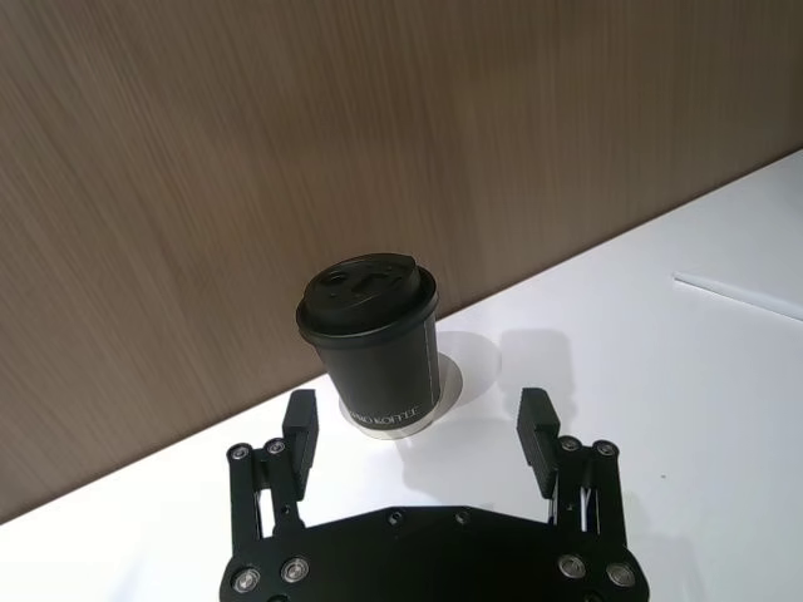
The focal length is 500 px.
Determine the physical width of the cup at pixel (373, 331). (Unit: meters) 0.071 m, roughly.
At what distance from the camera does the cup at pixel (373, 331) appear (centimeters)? 27.3 cm from the camera.
